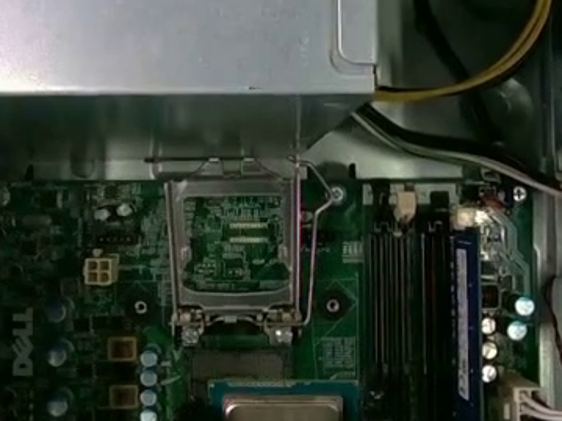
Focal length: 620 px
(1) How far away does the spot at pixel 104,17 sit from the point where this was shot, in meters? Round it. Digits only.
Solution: 0.10
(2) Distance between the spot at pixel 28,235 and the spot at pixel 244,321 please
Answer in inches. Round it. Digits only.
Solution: 4
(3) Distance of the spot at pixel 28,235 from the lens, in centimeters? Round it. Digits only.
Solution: 24
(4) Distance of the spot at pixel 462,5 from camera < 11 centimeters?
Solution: no
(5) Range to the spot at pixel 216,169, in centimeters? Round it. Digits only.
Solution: 24
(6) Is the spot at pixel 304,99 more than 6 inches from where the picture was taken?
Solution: no
